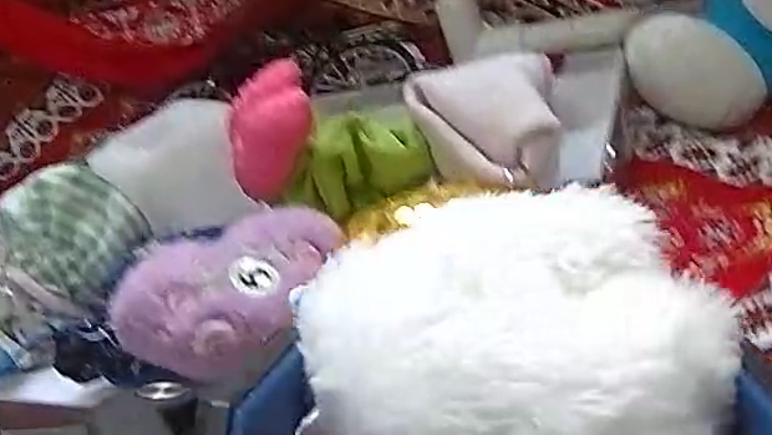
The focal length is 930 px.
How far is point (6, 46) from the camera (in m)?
0.531
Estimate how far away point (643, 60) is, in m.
0.390
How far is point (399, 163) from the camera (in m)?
0.352
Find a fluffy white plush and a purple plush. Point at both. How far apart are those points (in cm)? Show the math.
Fluffy white plush: pixel (523, 390), depth ≈ 11.8 cm
Purple plush: pixel (198, 307), depth ≈ 26.4 cm
Offset in the image plane ≈ 9.7 cm
Depth offset = 26.4 - 11.8 = 14.6 cm
Straight-line distance = sqrt(offset in the image plane^2 + depth offset^2) = sqrt(9.7^2 + 14.6^2) = 17.5 cm
